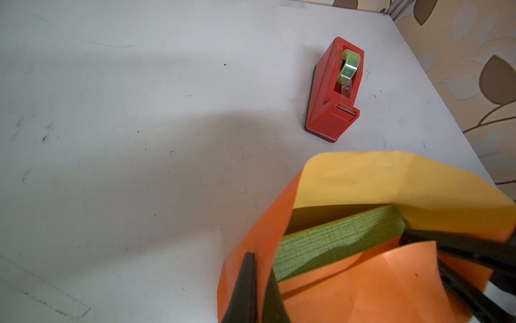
How far in front of the end effector tip, along its axis, is the red tape dispenser at (332, 113) in cm? Answer in JSON.
=> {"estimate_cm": 20.0}
Give me the side offset to the red tape dispenser at (332, 113), measured from the fingertips. (Unit: cm) Answer in JSON. Use signs: + is right.
=> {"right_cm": 11.2}
What vertical jog, in the gripper frame, puts the fingertips in line with the red tape dispenser at (332, 113) in cm? Answer in JSON. Positive means down.
=> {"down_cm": -2.9}
